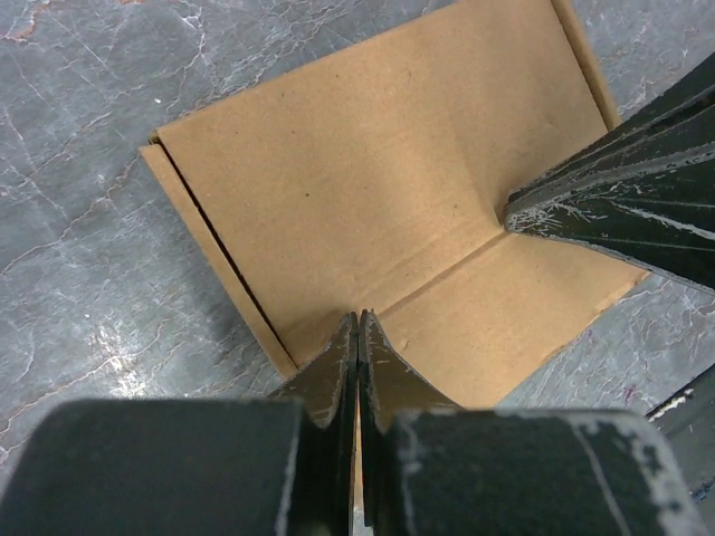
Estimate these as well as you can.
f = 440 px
> 0.4 meters: is the spot at pixel (x=463, y=376) farther than that from the camera?
A) Yes
B) No
B
> Is it the spot at pixel (x=210, y=140) or the spot at pixel (x=60, y=371) that's farther from the camera?
A) the spot at pixel (x=210, y=140)
B) the spot at pixel (x=60, y=371)
B
> How far is the spot at pixel (x=365, y=46) to the spot at pixel (x=60, y=371)?
A) 0.103 meters
B) 0.168 meters
C) 0.063 meters
B
> I'd like the distance from the camera to the spot at pixel (x=6, y=382).
A) 0.161 meters
B) 0.306 meters
C) 0.580 meters
A
